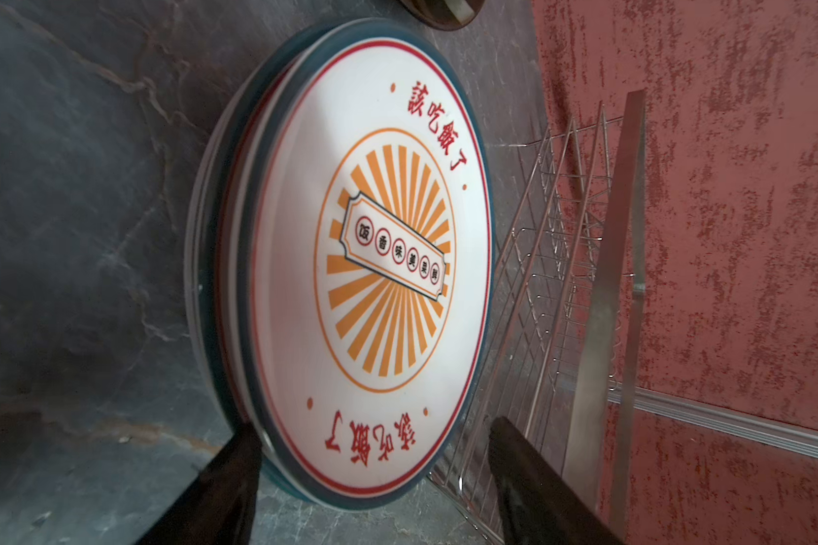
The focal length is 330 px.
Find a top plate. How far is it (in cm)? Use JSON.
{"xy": [364, 281], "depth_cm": 14.2}
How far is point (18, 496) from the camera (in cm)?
9.1
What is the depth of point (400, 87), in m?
0.148
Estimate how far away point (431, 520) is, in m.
0.264
